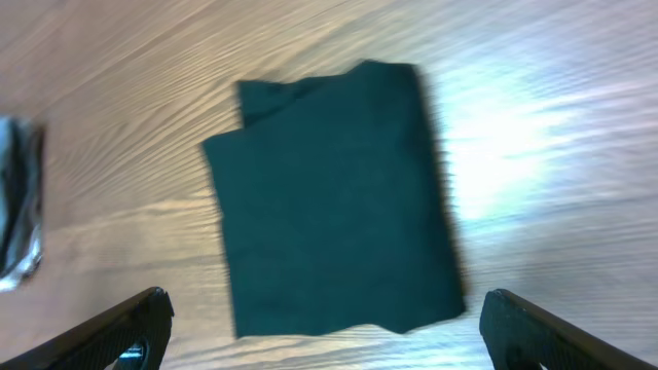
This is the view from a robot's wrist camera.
- TCP to the black fabric @ (339, 243) along tool axis: 0.133 m
- the black fabric @ (339, 243) lateral offset from jaws: right: 0.009 m
